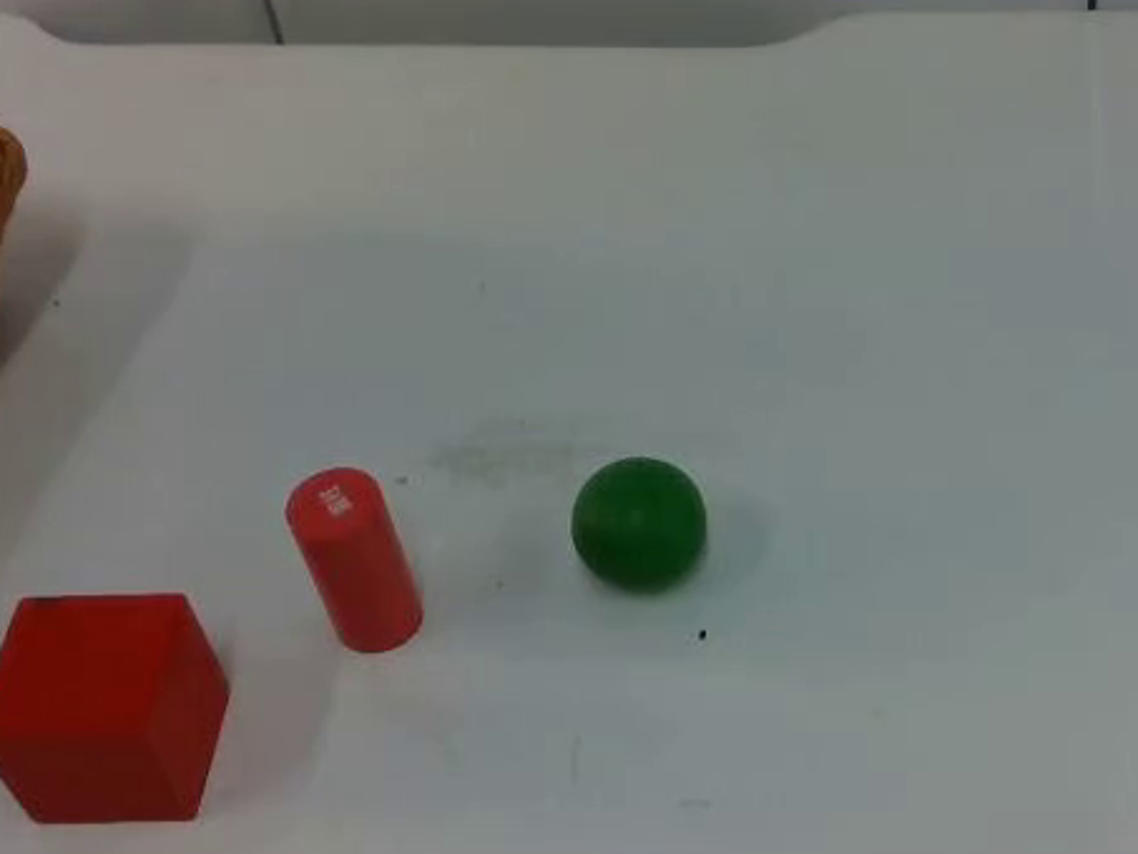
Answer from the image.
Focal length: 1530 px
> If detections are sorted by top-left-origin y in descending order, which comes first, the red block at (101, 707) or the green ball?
the red block
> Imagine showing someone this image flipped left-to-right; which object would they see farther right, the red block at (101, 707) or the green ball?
the red block
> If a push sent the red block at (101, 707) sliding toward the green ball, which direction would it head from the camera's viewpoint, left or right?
right
